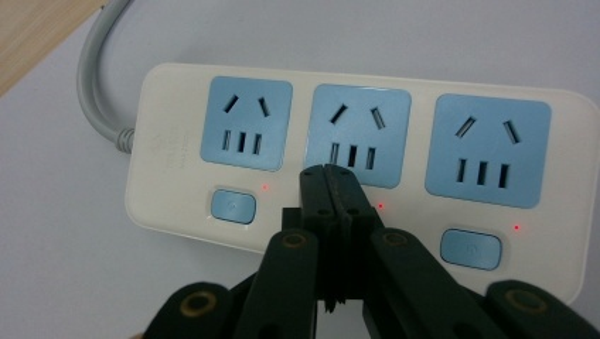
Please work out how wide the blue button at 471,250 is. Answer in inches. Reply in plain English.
Measured across, the blue button at 471,250 comes to 0.4 inches.
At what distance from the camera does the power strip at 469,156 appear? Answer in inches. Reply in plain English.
Relative to the camera, the power strip at 469,156 sits at a depth of 3.9 inches.
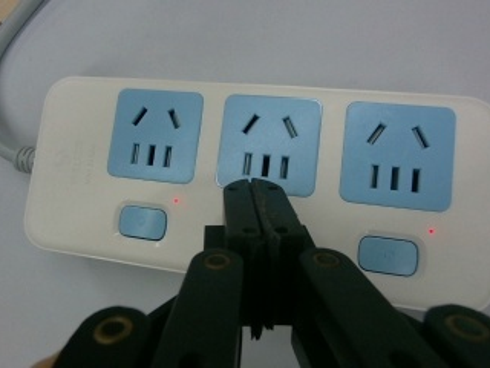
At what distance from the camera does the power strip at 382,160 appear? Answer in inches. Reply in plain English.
Relative to the camera, the power strip at 382,160 sits at a depth of 4.2 inches.
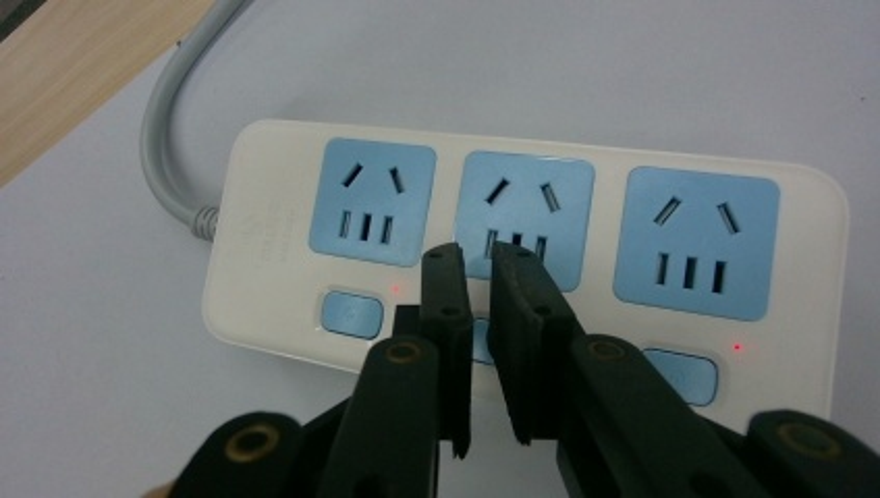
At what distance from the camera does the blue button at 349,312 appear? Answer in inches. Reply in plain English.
Relative to the camera, the blue button at 349,312 sits at a depth of 4.9 inches.
